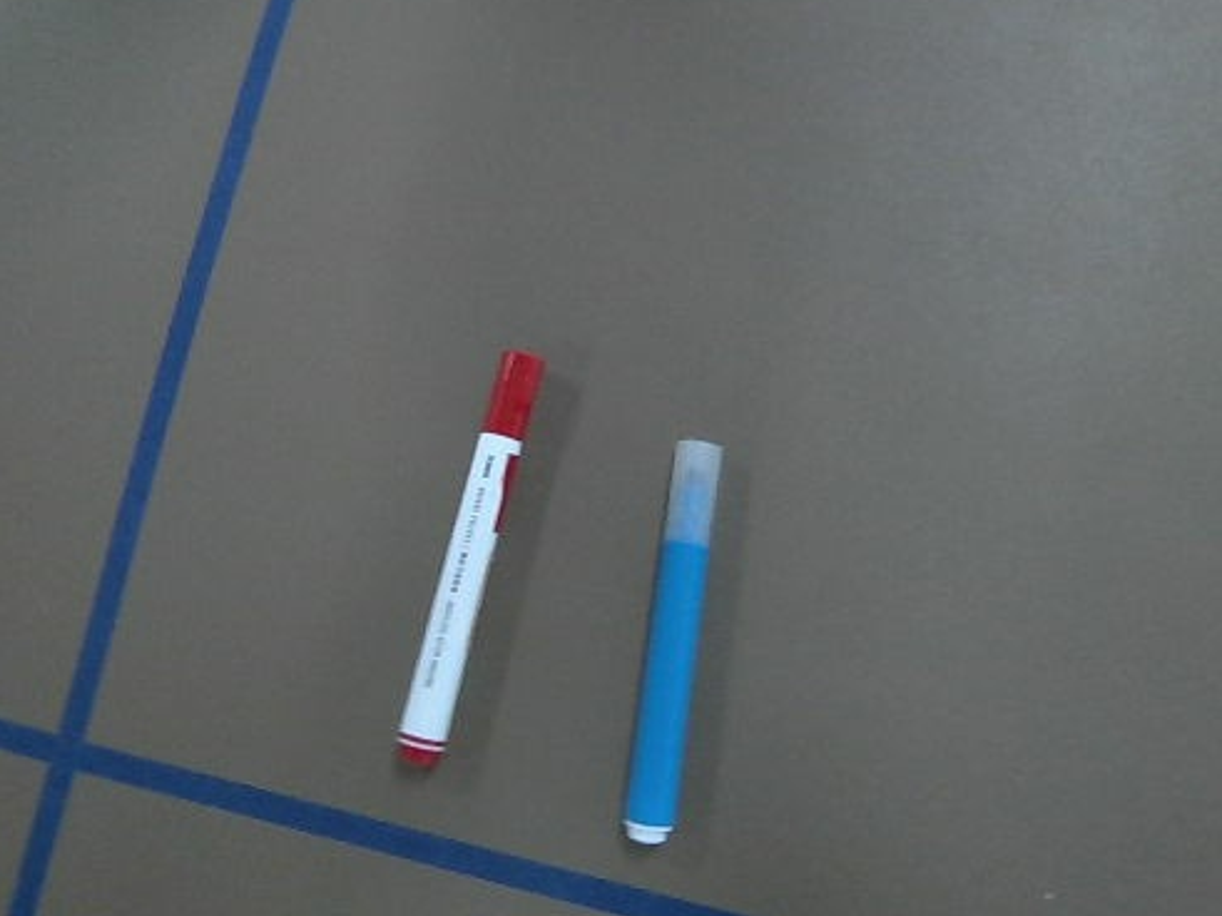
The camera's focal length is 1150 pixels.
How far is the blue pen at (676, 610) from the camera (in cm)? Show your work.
True size: about 13.3 cm
Edge pixels: (646, 843), (699, 441)
Size in pixels = sqrt((699 - 646)^2 + (843 - 441)^2) = 405 px
Distance = focal length * true size / size in pixels = 1150 * 13.3 / 405 = 37.8 cm
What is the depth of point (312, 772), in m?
0.393
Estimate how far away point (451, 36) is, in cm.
44.0
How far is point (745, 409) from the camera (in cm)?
40.4
